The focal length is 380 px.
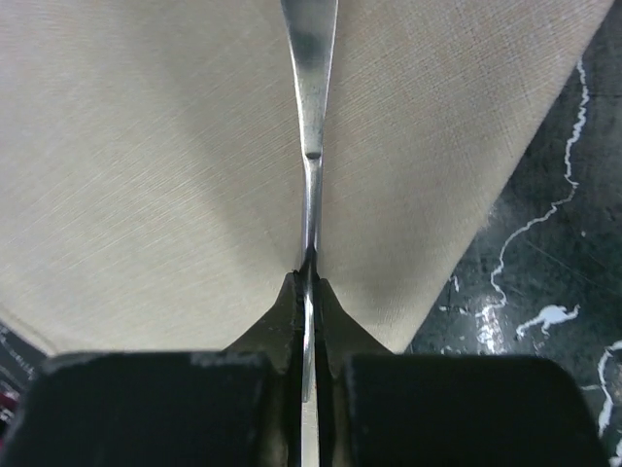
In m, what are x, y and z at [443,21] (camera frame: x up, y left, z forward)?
(0.054, -0.032, 0.095)

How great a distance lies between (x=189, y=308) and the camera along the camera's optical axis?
0.185m

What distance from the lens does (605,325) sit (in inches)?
5.48

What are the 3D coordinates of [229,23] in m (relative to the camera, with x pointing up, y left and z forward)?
(0.061, 0.024, 0.107)

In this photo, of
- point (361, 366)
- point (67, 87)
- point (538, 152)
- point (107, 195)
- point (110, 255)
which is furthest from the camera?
point (110, 255)

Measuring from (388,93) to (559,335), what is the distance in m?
0.115

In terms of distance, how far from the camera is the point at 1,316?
22.7 centimetres

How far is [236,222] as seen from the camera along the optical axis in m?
0.147

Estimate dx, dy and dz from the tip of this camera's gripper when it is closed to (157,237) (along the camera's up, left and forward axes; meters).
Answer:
(0.019, 0.065, 0.013)

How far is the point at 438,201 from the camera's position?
0.124 metres

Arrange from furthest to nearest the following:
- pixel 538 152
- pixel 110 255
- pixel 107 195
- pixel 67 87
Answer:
pixel 110 255, pixel 107 195, pixel 67 87, pixel 538 152

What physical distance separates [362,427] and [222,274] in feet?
0.467

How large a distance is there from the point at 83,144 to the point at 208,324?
97 mm

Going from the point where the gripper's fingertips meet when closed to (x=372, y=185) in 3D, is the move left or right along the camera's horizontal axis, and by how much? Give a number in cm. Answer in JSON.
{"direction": "right", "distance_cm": 2.1}

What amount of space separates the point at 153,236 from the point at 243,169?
0.058 m

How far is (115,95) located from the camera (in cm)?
12.9

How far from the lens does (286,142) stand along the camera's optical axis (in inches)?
4.89

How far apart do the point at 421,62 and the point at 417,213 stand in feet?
0.154

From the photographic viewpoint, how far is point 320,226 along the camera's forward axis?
0.455 feet

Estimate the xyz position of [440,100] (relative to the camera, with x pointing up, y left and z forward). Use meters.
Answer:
(0.038, -0.035, 0.106)

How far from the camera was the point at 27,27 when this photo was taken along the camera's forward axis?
122mm

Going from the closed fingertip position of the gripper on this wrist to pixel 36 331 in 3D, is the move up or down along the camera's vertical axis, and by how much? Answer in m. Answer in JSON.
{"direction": "down", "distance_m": 0.038}

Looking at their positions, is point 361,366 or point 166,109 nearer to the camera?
point 361,366

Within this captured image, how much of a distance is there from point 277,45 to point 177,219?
8.0 cm

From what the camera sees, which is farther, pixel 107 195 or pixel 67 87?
pixel 107 195

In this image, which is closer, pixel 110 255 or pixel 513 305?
pixel 513 305

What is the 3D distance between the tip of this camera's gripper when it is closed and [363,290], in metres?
0.022
